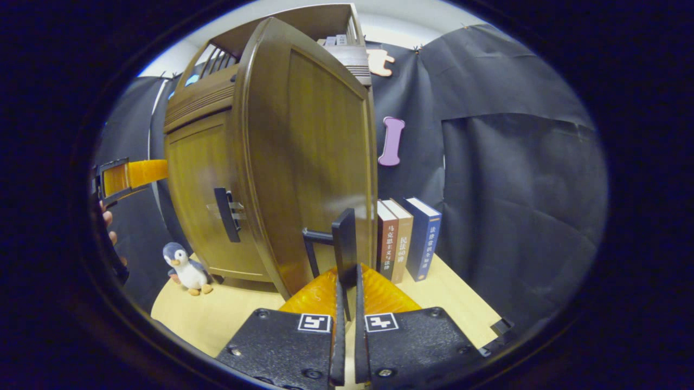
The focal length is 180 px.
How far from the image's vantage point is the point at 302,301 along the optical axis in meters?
0.081

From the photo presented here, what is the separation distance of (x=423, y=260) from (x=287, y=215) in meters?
0.456

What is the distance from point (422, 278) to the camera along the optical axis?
475 mm

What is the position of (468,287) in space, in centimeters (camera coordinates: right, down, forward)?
(37.6, 31.1, 37.2)

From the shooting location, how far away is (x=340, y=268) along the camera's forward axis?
105 millimetres

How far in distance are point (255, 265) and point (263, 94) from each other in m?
0.471

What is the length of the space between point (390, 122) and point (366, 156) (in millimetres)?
629

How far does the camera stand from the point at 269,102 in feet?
0.302

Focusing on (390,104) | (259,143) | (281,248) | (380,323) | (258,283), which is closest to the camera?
(380,323)

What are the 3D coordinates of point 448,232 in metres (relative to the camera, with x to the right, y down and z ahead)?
(0.600, 0.223, 0.894)

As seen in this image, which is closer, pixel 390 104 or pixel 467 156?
pixel 467 156

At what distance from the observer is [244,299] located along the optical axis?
410 millimetres

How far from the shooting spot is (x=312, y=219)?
15.8 cm

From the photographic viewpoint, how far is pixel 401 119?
0.817 metres

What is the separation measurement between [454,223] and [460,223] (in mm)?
50

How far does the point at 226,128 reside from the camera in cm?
27.2

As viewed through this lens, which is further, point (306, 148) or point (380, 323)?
point (306, 148)

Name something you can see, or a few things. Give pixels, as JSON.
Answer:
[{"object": "table", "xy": [227, 314]}]
